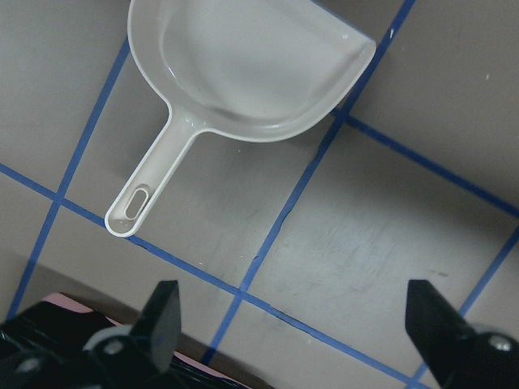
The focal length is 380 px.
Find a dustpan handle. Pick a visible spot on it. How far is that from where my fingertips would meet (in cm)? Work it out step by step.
Where the fingertips would meet: pixel (293, 285), depth ≈ 15.9 cm
Dustpan handle: pixel (128, 211), depth ≈ 34.9 cm
Ahead = object depth − fingertip depth = 34.9 − 15.9 = 19.0 cm
Right of the fingertips ≈ -13.8 cm
Down from the fingertips ≈ -2.3 cm
Straight-line distance = √(ahead² + right² + down²) = √(19.0² + (-13.8)² + (-2.3)²) = 23.6 cm
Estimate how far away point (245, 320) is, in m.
0.454
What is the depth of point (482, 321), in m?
0.441
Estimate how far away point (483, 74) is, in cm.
39.2
